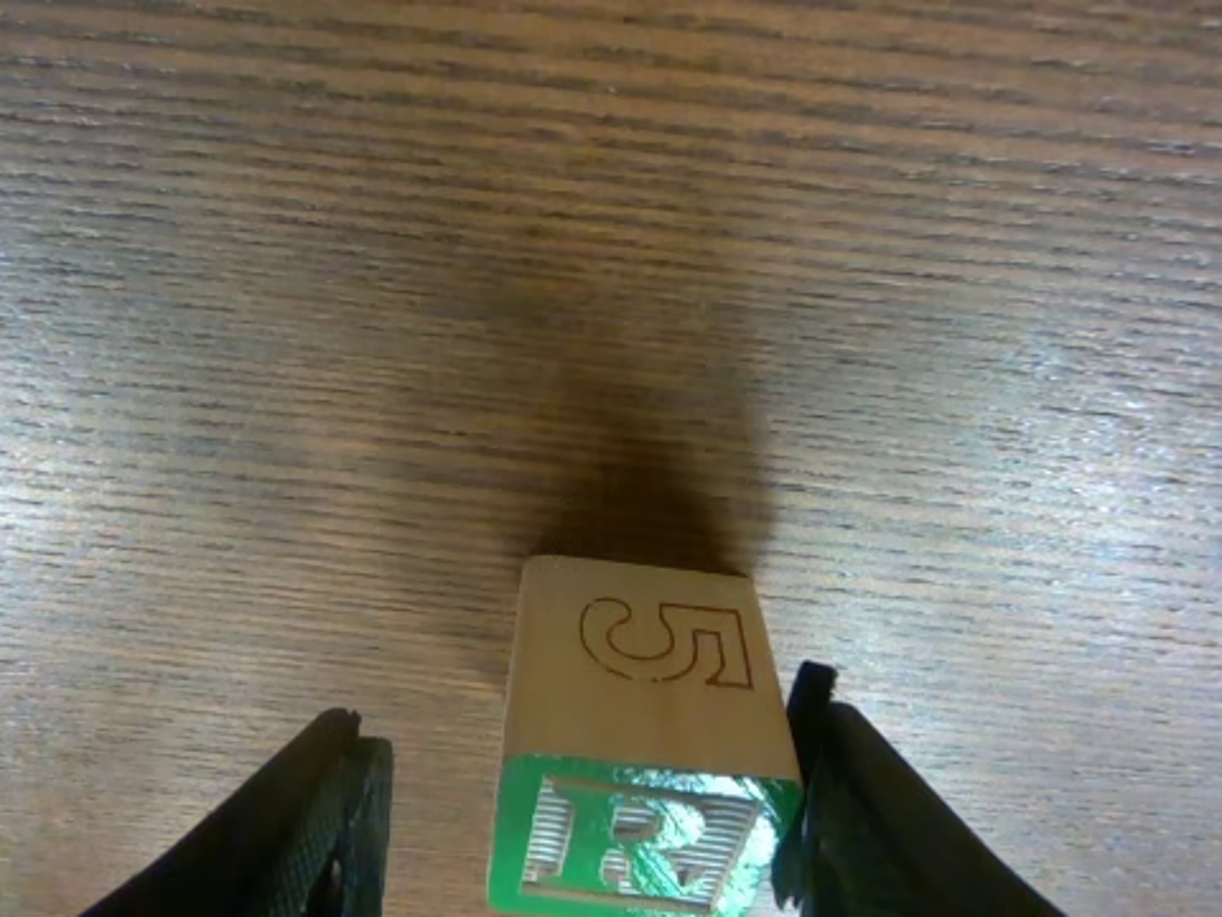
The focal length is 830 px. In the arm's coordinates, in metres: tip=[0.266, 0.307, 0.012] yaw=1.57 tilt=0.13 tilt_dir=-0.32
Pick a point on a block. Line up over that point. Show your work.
Block: pixel (647, 785)
Spot straight below the gripper: (533, 759)
Gap right in the picture ~ 0.011 m
Gap up in the picture ~ 0.012 m (measured parallel to the ground, though from here the point appears below the landing spot)
Picture right, in the arm's axes = (cos(yaw), sin(yaw)) = (cos(1.57), sin(1.57)) = (0.001, 1.000)
Picture up, in the arm's axes = (-sin(yaw), cos(yaw)) = (-1.000, 0.001)
Move = gap right * picture right + gap up * picture up = 0.011 * (0.001, 1.000) + 0.012 * (-1.000, 0.001) = (-0.012, 0.011) m
New position = tip + move = (0.266, 0.307) + (-0.012, 0.011) = (0.254, 0.318) m
Length of the move = sqrt((-0.012)**2 + 0.011**2) = 0.016 m
Already lined up (within 0.02 m)? 0.016 < 0.02, so yes
